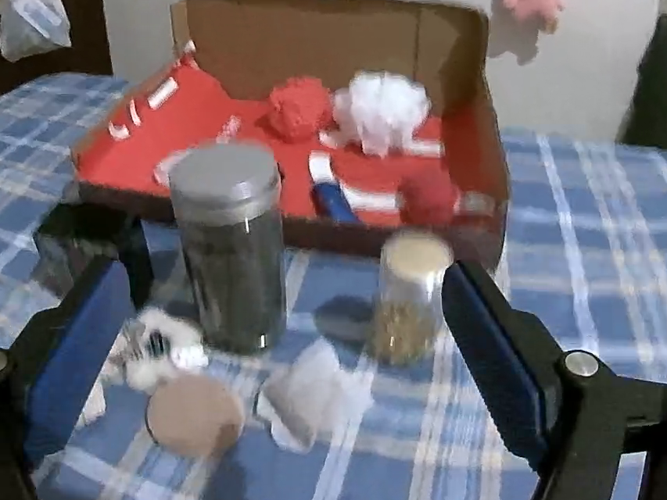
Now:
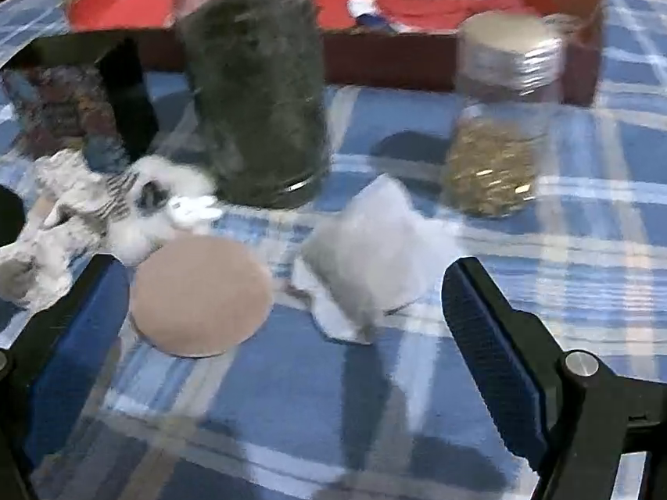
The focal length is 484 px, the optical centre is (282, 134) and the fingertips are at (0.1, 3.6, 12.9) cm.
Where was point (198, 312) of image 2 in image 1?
[194, 430]
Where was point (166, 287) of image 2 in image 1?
[172, 411]
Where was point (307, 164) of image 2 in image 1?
[269, 324]
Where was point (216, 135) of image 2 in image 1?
[202, 295]
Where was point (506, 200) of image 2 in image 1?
[410, 354]
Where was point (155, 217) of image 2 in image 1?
[162, 361]
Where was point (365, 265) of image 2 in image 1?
[306, 406]
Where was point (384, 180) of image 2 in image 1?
[322, 342]
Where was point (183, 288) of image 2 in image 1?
[183, 413]
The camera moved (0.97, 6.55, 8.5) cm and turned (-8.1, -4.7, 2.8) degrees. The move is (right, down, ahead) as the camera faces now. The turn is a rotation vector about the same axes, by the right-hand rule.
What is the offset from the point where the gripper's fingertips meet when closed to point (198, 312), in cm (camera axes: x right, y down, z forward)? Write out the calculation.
Same point in image 1: (194, 430)
Lens distortion: too large to triangulate
Estimated depth ≈ 16.2 cm
Right of the camera ≈ -3.0 cm
Down from the camera ≈ 6.3 cm
From the fingertips = (right, down, depth) - fingertips = (-3.0, 6.3, 16.2) - (0.1, 3.6, 12.9) = (-3.1, 2.7, 3.3) cm
Would the fingertips close on that exact spot? no
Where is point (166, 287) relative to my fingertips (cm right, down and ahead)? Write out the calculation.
Same point in image 1: (172, 411)
Lens distortion: too large to triangulate
Estimated depth ≈ 17.2 cm
Right of the camera ≈ -4.3 cm
Down from the camera ≈ 5.7 cm
From the fingertips = (right, down, depth) - fingertips = (-4.3, 5.7, 17.2) - (0.1, 3.6, 12.9) = (-4.4, 2.1, 4.3) cm
Would the fingertips close on that exact spot? no
